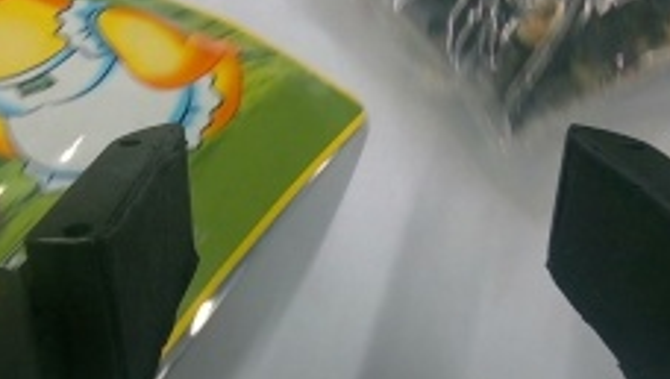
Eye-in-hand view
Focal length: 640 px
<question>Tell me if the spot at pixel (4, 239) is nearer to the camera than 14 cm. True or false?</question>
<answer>True.</answer>
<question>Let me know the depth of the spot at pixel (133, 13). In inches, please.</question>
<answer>5.8</answer>
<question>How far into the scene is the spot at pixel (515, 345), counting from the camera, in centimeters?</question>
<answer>13.2</answer>
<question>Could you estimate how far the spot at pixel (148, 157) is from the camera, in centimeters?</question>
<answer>9.0</answer>
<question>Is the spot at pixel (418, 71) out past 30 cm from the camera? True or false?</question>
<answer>False.</answer>
